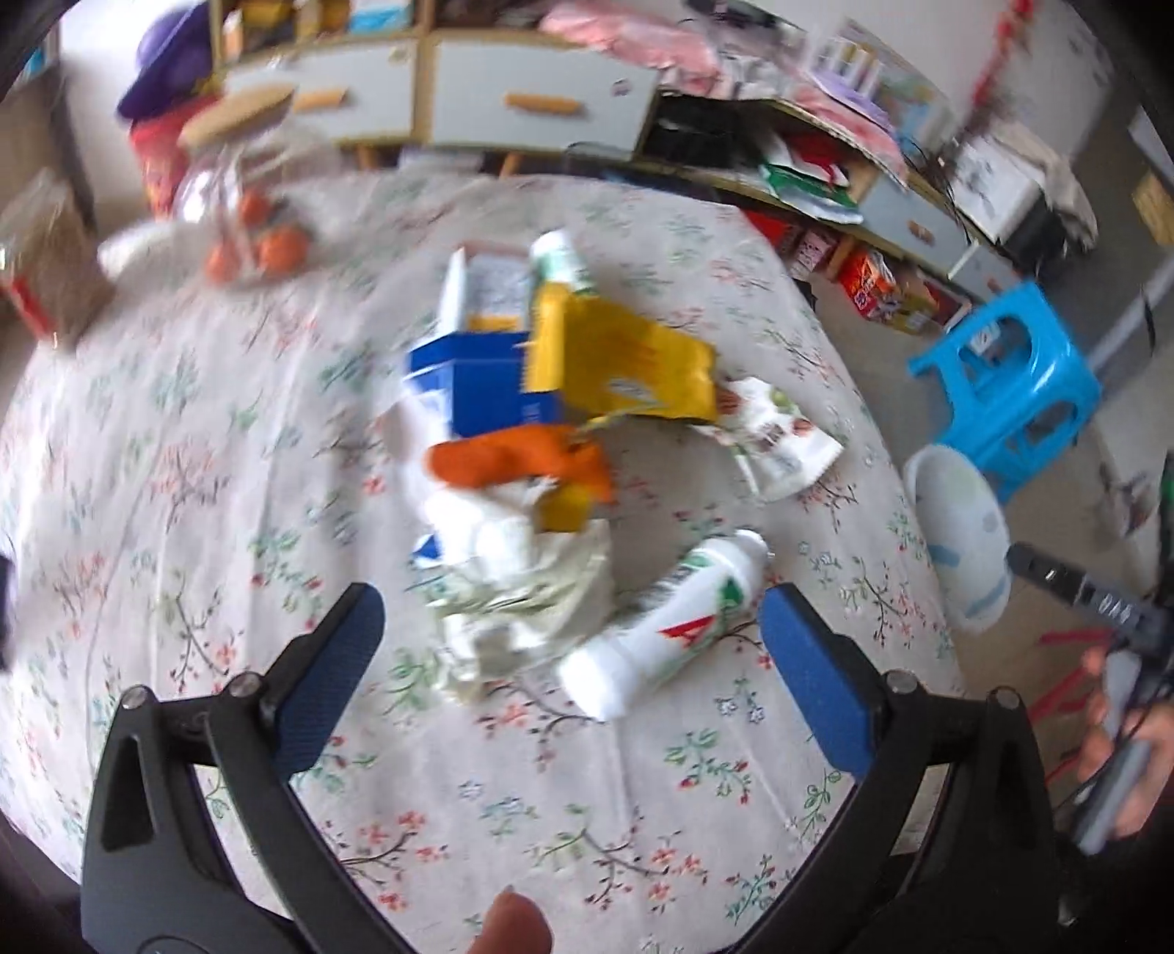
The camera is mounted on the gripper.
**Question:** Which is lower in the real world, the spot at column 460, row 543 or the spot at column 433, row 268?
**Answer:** the spot at column 433, row 268

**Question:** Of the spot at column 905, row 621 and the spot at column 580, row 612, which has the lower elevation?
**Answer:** the spot at column 905, row 621

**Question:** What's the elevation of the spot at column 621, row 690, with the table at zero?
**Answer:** roughly 0.033 m

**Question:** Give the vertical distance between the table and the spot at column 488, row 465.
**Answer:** roughly 0.048 m

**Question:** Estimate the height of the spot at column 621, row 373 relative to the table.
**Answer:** roughly 0.031 m

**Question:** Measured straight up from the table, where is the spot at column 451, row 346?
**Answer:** roughly 0.049 m

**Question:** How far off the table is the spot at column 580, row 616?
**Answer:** roughly 0.036 m

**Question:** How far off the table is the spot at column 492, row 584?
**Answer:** roughly 0.033 m

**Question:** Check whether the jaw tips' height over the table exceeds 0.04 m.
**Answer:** yes

